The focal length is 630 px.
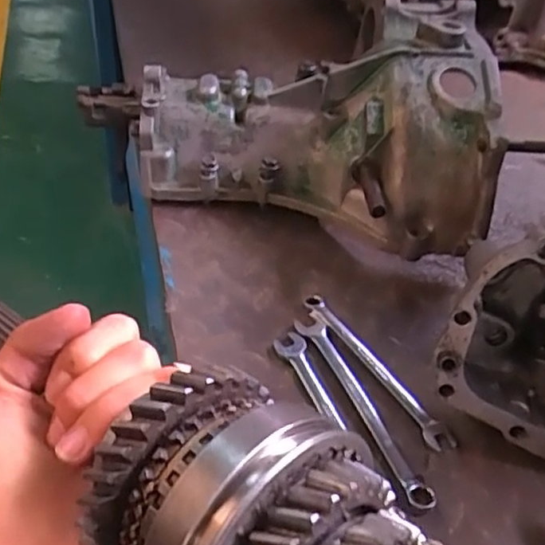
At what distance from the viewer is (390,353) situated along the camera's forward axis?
0.469m

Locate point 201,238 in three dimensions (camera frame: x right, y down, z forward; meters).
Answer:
(-0.063, -0.030, 0.551)

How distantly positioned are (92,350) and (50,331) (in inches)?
0.69

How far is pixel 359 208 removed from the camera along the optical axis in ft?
1.789

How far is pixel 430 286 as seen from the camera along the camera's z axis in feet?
1.723

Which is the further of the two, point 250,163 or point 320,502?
point 250,163

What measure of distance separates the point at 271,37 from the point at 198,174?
59.9cm

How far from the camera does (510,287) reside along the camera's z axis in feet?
1.413

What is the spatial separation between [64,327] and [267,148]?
14.17 inches

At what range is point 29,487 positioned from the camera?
21.1cm

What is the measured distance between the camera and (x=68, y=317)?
0.236 m

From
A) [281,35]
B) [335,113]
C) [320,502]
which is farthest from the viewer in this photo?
[281,35]

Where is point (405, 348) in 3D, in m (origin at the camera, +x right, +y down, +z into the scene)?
(0.100, 0.058, 0.474)

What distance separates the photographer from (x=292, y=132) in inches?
22.13

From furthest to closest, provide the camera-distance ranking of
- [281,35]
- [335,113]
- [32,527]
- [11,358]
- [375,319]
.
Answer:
[281,35], [335,113], [375,319], [11,358], [32,527]

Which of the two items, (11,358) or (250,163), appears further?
(250,163)

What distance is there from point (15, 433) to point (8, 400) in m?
0.016

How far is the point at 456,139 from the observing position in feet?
1.686

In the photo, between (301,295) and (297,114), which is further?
(297,114)

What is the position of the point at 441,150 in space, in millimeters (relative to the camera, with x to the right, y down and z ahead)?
(134, -97, 509)

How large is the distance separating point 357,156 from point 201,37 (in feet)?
2.066

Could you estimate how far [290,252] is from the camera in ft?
1.795

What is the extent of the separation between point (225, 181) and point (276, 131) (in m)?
0.063
